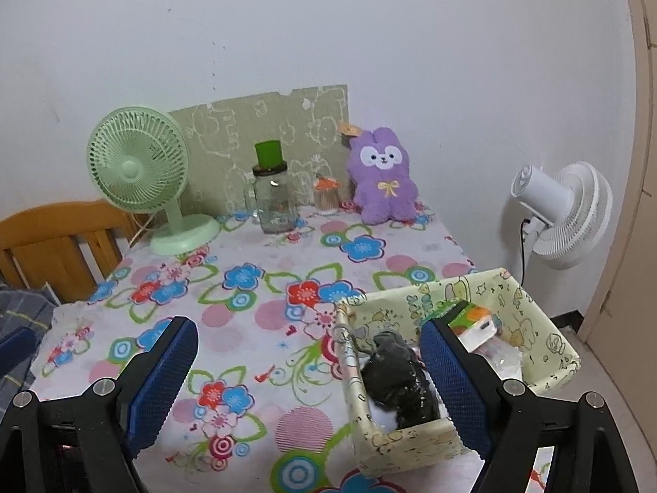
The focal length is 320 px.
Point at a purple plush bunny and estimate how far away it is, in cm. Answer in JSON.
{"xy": [377, 164], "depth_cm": 63.6}
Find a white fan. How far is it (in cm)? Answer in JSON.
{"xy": [569, 204], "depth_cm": 56.9}
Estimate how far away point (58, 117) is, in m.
0.642
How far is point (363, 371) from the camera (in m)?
0.262
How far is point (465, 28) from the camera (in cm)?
57.8
